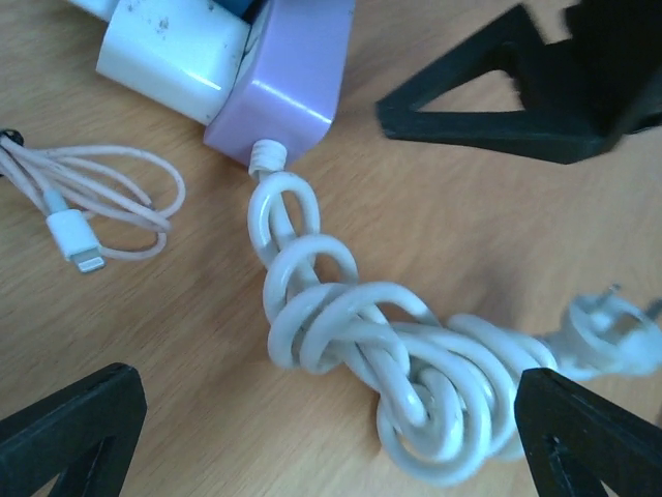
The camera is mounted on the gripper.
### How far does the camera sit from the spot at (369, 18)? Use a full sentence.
From the lens, the spot at (369, 18) is about 23.5 centimeters away.

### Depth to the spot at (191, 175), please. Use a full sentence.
From where the picture was taken, the spot at (191, 175) is about 16.4 centimeters away.

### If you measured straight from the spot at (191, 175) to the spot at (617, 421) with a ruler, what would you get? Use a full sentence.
Between the spot at (191, 175) and the spot at (617, 421), the distance is 15.3 centimeters.

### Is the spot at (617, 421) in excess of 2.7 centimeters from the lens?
yes

